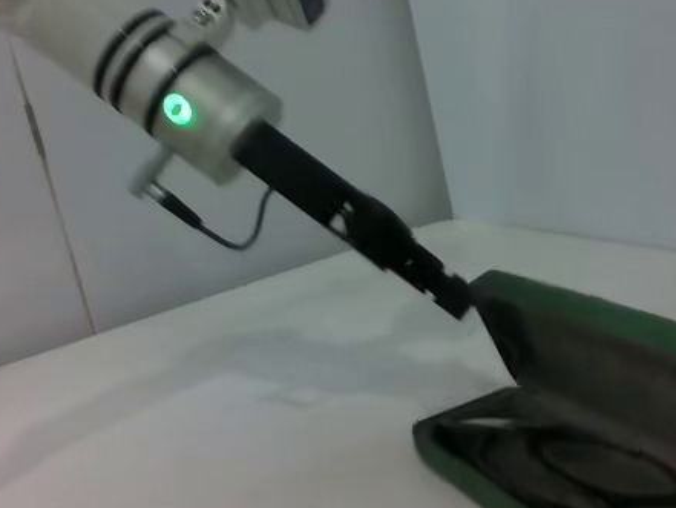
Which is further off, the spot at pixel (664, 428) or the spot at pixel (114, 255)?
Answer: The spot at pixel (114, 255).
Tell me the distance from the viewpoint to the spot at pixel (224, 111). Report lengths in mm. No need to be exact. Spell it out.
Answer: Four hundred forty-three millimetres.
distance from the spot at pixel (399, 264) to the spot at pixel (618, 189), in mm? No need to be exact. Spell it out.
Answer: Three hundred sixty-two millimetres.
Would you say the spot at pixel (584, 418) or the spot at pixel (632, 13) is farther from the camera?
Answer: The spot at pixel (632, 13).
